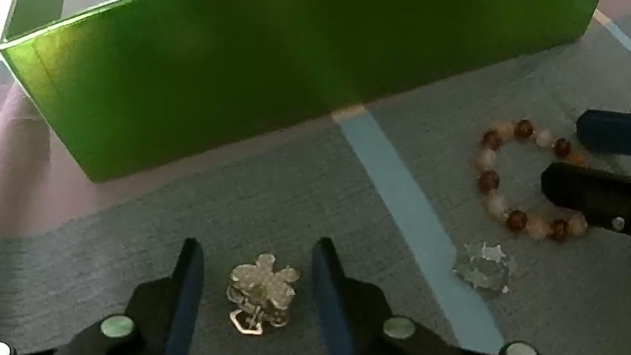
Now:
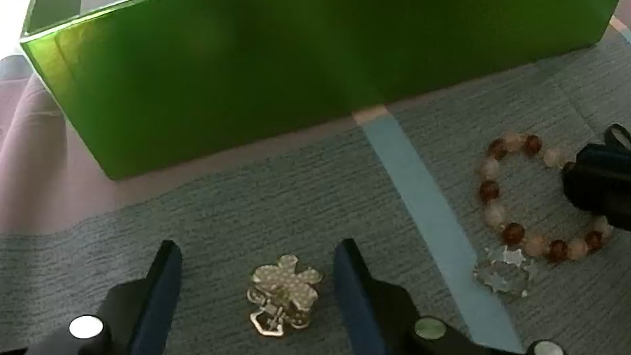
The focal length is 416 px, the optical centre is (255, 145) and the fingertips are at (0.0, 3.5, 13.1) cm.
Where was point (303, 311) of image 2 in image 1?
[281, 309]
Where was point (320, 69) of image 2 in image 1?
[294, 67]
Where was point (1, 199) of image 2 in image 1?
out of view
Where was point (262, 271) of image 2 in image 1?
[240, 270]
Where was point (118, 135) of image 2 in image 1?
[99, 138]
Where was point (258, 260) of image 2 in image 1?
[237, 259]
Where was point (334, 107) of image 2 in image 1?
[313, 106]
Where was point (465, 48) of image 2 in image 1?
[441, 44]
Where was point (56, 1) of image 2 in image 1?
[36, 6]
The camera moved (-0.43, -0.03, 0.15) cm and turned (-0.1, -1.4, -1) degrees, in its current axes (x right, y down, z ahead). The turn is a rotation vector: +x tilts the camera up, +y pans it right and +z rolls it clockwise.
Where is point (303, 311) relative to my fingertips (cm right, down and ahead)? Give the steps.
Same point in image 1: (281, 309)
Lens distortion: too large to triangulate
Depth by eye ≈ 11.4 cm
Right of the camera ≈ 1.4 cm
Down from the camera ≈ 4.9 cm
Offset = (right, down, depth) − fingertips = (1.4, 4.9, 11.4) − (0.0, 3.5, 13.1) = (1.4, 1.4, -1.7) cm
Would the fingertips close on that exact spot? yes
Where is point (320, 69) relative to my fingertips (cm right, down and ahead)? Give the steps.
Same point in image 1: (294, 67)
Lens distortion: too large to triangulate
Depth by eye ≈ 13.9 cm
Right of the camera = (x − centre x) × depth ÷ focal length = (320 − 255) × 13.9 ÷ 416 = 2.2 cm
Down from the camera = (y − centre y) × depth ÷ focal length = (69 − 145) × 13.9 ÷ 416 = -2.5 cm
Offset = (right, down, depth) − fingertips = (2.2, -2.5, 13.9) − (0.0, 3.5, 13.1) = (2.2, -6.0, 0.8) cm
Would the fingertips close on that exact spot? no
